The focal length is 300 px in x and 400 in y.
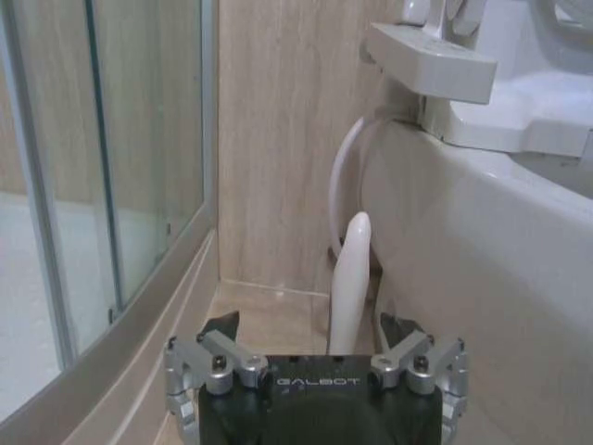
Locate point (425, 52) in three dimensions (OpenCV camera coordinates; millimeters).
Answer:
(98, -102, 237)

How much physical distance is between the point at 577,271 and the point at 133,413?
0.52 metres

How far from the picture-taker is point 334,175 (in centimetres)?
50.9

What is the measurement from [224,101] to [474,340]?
67.2 cm

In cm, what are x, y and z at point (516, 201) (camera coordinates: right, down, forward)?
(19.5, -1.5, 27.1)

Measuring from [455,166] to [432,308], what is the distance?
0.468ft

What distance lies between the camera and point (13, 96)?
29.8 centimetres

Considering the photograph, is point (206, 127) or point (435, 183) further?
point (206, 127)

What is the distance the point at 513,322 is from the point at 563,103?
0.855 feet

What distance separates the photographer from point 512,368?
0.919ft

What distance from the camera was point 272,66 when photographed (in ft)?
2.43

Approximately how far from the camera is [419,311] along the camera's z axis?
423 millimetres

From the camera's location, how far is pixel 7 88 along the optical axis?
11.67 inches

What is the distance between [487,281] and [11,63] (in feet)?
1.64

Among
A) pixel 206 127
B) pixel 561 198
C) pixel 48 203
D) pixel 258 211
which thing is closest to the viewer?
pixel 561 198

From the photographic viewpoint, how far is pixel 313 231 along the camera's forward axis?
0.85 meters

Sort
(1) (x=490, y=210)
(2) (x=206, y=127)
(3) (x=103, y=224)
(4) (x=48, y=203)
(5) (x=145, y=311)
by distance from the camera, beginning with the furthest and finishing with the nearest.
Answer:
(2) (x=206, y=127) > (5) (x=145, y=311) > (3) (x=103, y=224) > (4) (x=48, y=203) > (1) (x=490, y=210)

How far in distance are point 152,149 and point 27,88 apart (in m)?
0.21

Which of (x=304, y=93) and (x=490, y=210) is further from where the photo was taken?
(x=304, y=93)

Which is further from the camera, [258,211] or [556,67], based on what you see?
[258,211]

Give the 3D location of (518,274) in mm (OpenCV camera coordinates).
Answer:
(195, 34, 268)

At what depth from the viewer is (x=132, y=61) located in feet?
1.44

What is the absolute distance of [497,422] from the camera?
306 millimetres
